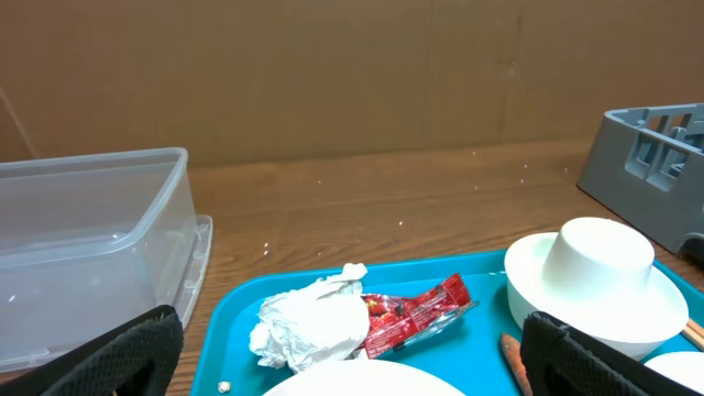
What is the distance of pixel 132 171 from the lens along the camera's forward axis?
389mm

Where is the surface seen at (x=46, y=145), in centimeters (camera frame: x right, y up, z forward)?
(-48.0, 8.4, 55.4)

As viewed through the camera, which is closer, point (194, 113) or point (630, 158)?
point (630, 158)

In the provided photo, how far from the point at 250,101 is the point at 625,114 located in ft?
1.72

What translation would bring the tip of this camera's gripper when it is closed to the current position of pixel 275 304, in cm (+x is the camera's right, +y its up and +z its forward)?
(-5.7, -4.5, 17.2)

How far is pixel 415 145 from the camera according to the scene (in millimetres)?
628

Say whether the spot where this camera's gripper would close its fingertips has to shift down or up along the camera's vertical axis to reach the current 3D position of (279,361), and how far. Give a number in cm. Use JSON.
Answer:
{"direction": "down", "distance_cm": 8.0}

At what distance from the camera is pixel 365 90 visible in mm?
572

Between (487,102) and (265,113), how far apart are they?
1.219 feet

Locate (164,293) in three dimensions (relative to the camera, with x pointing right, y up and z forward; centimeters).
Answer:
(-16.1, -8.0, 30.4)

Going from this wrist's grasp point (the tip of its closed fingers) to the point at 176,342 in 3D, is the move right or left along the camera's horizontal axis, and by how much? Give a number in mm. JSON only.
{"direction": "left", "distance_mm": 45}

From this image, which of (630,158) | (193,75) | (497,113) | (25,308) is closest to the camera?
(25,308)

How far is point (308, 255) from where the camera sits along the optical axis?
0.39m

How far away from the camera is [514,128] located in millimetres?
634

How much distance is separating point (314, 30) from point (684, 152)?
46.8 centimetres

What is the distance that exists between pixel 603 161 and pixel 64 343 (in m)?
0.60

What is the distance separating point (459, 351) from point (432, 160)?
1.211 ft

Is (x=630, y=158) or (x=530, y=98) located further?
(x=530, y=98)

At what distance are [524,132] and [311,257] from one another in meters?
0.47

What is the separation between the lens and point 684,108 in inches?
18.30

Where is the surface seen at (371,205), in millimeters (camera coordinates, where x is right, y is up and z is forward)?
(24, -8, 476)

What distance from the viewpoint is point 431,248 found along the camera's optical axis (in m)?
0.39

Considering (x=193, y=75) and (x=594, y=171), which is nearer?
(x=594, y=171)

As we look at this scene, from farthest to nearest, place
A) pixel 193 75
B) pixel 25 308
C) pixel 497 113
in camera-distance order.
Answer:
pixel 497 113
pixel 193 75
pixel 25 308

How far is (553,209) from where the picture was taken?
1.478 ft

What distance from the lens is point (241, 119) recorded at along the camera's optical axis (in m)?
0.57

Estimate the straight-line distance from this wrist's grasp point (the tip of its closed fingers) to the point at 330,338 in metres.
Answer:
0.17
